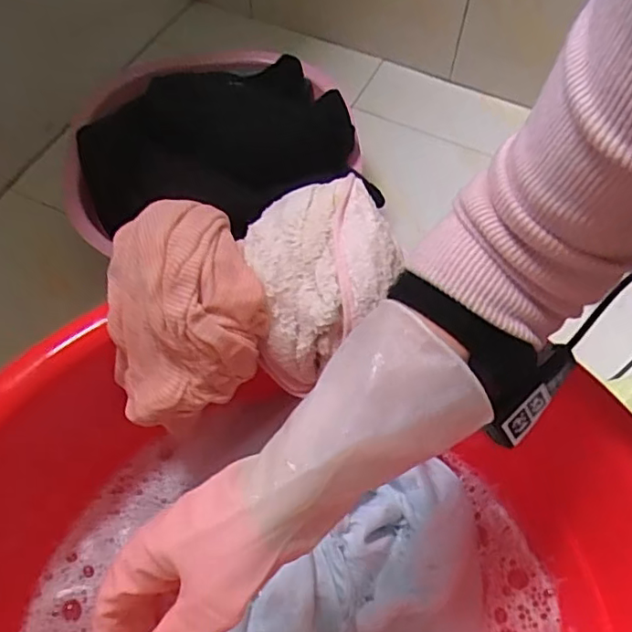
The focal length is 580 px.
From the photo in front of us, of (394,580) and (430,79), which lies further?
(430,79)

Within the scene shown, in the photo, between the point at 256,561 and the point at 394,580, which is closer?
the point at 256,561

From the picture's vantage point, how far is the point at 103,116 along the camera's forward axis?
1.992 ft

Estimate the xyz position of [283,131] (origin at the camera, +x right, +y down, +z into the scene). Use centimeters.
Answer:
(-3.5, -19.7, 62.7)

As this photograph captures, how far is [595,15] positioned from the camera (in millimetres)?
237

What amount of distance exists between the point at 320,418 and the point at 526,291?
13.4cm

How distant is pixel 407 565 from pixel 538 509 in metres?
0.118

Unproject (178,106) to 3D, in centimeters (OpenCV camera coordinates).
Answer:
(-14.0, -21.3, 59.4)

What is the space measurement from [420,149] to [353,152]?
173 mm

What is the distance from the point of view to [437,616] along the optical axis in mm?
472

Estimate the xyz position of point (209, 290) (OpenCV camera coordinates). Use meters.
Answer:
(-0.072, -0.017, 0.396)

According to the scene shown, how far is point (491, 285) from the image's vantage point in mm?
321

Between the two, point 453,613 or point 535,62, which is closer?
point 453,613

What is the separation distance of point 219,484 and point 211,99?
42.7cm

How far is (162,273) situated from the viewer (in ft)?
1.311

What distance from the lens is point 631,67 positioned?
22.0 centimetres

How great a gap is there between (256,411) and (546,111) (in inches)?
14.53

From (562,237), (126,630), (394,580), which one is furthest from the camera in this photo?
(394,580)

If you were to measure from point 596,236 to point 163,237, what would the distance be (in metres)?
0.276

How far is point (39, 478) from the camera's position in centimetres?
46.1

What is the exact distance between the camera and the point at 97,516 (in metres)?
0.504

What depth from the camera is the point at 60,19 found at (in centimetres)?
79.9

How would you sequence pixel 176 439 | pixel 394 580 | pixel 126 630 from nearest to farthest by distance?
pixel 126 630 → pixel 394 580 → pixel 176 439
